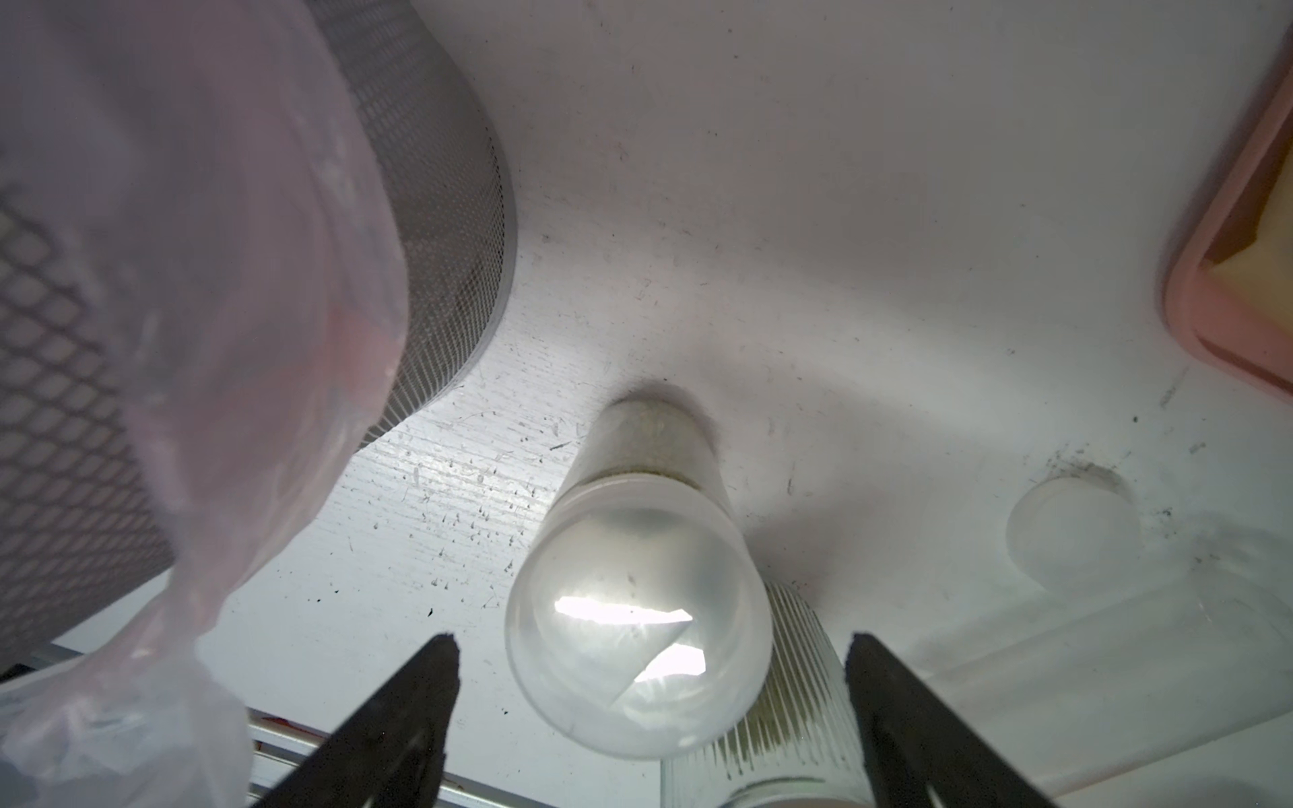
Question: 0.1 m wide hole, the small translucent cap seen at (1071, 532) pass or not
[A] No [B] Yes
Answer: B

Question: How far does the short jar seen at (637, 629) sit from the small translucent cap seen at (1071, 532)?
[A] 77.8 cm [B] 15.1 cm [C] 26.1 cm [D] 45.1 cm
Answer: C

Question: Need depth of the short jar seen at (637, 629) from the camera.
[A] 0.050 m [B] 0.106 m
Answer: B

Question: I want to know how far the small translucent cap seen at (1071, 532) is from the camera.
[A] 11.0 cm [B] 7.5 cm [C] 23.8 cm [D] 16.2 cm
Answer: C

